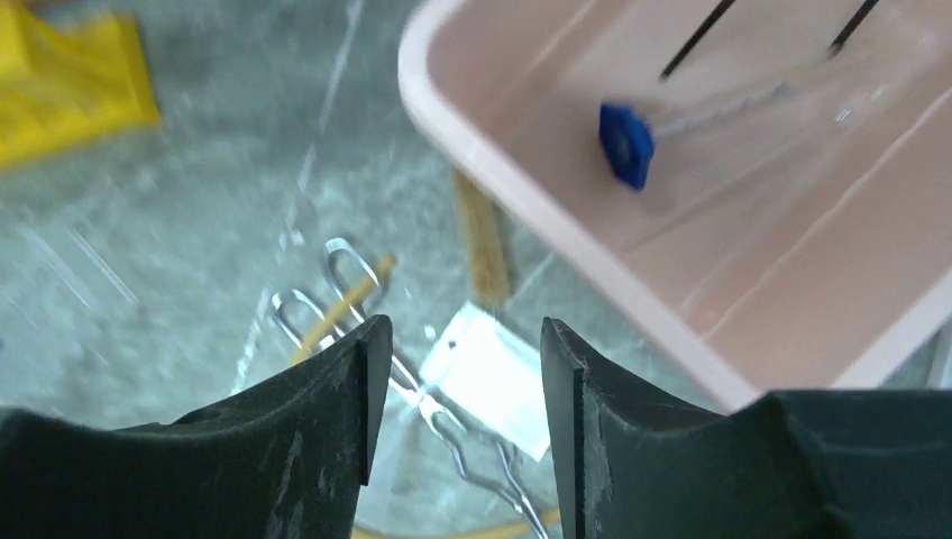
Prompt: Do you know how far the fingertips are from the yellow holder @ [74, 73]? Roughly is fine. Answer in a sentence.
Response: Measured from the fingertips, the yellow holder @ [74, 73] is 12 in away.

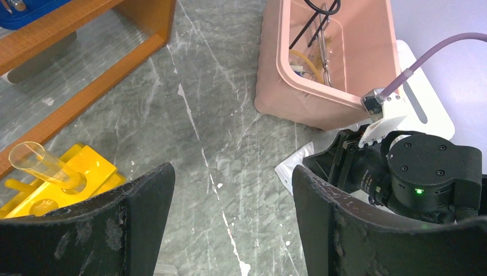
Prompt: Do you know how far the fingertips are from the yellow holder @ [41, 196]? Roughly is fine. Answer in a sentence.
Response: Measured from the fingertips, the yellow holder @ [41, 196] is 8 in away.

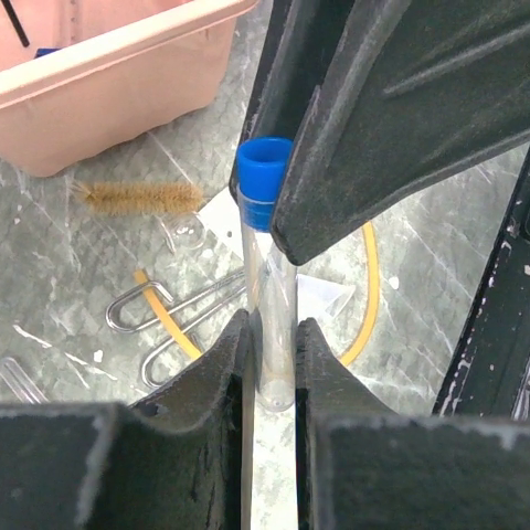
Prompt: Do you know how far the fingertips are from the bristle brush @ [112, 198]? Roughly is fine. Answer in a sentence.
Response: Measured from the fingertips, the bristle brush @ [112, 198] is 11 in away.

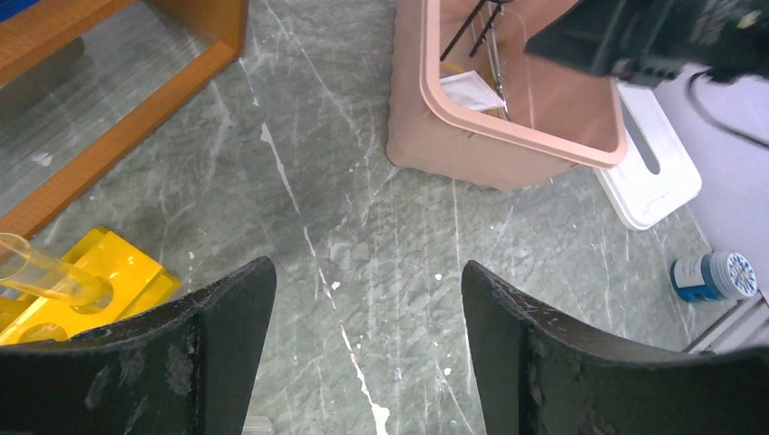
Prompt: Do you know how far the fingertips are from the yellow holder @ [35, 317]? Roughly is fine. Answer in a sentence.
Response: Measured from the fingertips, the yellow holder @ [35, 317] is 8 in away.

